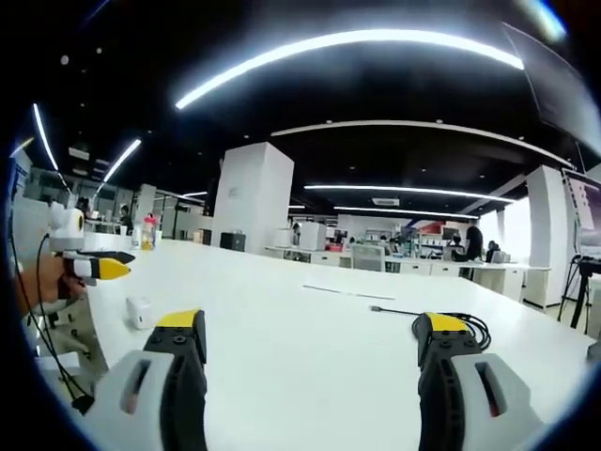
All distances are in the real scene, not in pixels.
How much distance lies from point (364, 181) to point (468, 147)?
8.986 feet

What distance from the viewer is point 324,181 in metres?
5.12

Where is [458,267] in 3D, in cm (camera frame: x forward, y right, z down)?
(197.0, 185.3, 46.9)

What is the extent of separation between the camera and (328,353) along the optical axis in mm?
228

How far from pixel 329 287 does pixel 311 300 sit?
0.566 feet

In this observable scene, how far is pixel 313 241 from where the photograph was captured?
9.040 feet

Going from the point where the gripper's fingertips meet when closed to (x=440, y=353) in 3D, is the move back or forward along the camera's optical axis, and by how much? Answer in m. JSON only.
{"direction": "back", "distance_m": 0.068}

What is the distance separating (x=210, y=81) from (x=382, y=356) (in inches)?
105.84

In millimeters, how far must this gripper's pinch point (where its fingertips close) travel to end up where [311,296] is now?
405

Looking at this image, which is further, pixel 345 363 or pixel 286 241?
pixel 286 241

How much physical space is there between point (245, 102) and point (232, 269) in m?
2.68

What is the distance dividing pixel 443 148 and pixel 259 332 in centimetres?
379.1

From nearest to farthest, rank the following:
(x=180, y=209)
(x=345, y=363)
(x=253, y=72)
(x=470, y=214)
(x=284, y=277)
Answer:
1. (x=345, y=363)
2. (x=284, y=277)
3. (x=253, y=72)
4. (x=470, y=214)
5. (x=180, y=209)

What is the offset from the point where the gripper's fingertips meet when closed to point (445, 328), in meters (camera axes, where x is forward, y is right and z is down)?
(-0.049, 0.060, -0.003)

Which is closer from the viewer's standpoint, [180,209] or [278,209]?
[278,209]

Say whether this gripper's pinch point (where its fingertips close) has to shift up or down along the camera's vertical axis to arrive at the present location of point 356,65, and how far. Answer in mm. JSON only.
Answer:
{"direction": "up", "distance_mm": 1895}

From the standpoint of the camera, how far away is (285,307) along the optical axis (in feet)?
1.32

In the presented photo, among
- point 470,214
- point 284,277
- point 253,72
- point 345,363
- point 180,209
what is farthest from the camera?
point 180,209

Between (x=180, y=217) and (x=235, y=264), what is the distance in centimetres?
593.4

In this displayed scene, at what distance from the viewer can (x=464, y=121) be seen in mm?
1922

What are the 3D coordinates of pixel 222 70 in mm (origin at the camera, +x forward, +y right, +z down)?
(1659, -1089, -1944)

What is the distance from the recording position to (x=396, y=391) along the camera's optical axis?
0.14 meters

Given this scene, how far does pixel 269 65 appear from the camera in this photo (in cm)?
169.9

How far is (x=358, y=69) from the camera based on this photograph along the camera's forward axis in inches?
65.54

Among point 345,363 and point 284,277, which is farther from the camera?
point 284,277

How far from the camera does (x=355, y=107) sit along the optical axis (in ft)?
7.75

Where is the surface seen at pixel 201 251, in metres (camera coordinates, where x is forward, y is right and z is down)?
(1.170, -0.726, 0.141)
